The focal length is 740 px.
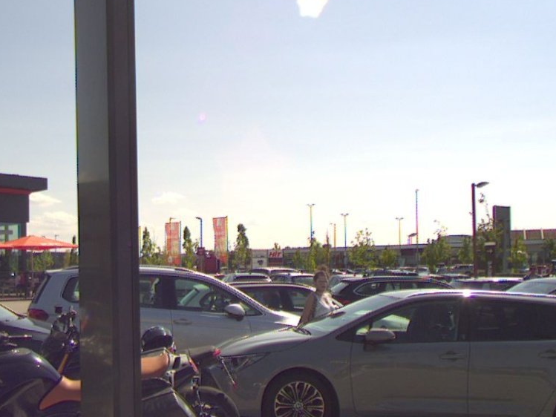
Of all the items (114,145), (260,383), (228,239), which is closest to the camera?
(114,145)

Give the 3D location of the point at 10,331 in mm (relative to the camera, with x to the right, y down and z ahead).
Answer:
(-1700, 753, 4466)

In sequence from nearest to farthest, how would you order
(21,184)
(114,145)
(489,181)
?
(114,145)
(21,184)
(489,181)

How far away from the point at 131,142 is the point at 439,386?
5157 mm

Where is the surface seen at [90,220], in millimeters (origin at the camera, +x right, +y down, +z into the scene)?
(-9729, 502, 37500)

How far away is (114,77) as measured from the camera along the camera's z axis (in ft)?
10.1

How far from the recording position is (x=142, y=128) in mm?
3094

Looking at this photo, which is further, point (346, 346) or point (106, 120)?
point (346, 346)

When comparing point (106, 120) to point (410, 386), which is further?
point (410, 386)

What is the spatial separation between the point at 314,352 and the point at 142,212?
175 inches

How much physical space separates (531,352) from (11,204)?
3766 centimetres

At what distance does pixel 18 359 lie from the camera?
4.35m

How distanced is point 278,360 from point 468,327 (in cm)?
181

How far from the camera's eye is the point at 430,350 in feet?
24.3

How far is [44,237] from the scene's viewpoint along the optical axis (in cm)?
3724

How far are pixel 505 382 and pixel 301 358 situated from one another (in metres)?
1.87

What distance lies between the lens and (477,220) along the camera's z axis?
4268cm

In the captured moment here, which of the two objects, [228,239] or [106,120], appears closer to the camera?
[106,120]

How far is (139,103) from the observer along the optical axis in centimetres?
309

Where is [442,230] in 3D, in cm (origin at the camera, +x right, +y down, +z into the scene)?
(1654, 242, 8395)

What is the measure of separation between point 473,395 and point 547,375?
693 mm

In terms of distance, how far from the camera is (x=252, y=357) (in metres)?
7.25

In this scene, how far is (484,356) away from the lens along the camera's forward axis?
747cm
